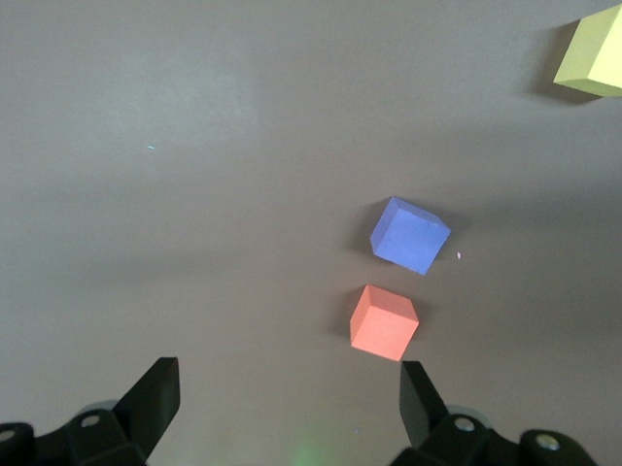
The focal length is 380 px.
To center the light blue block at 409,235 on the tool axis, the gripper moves 113mm to the right and 43mm up.
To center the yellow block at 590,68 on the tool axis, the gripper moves 267mm to the right and 203mm up.
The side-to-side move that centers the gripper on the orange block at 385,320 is 94mm to the right.
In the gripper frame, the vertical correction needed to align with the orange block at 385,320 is 61mm down.
